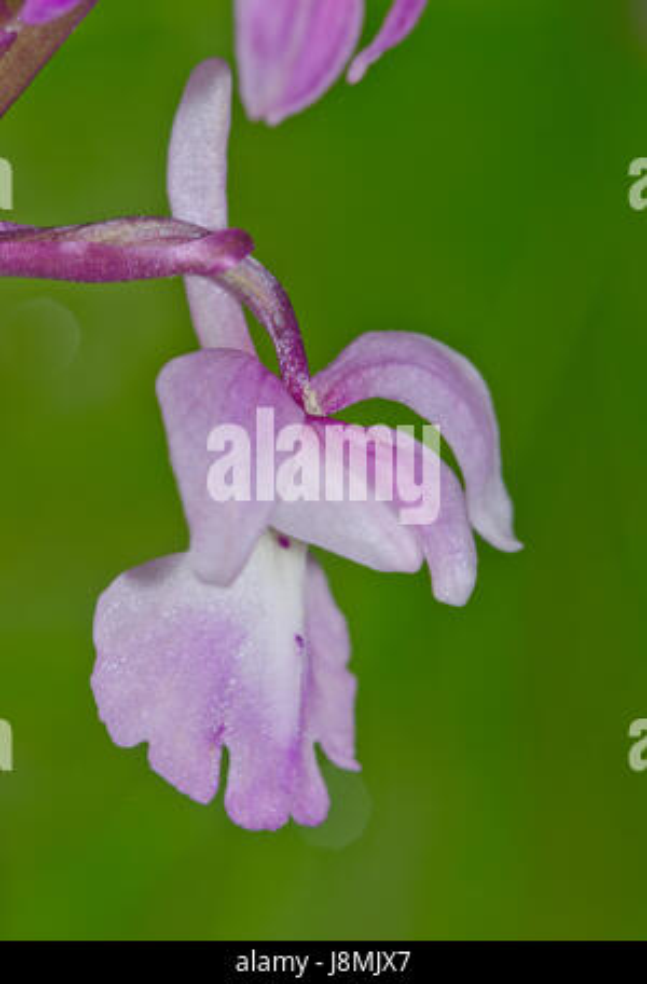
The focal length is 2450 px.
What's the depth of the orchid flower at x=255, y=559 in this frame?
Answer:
8.2 cm
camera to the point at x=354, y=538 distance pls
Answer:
7.6 cm
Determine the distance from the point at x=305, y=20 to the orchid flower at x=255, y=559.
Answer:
2.3 cm
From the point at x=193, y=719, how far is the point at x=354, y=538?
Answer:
1.0 cm
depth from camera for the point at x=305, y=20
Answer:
6.4 cm
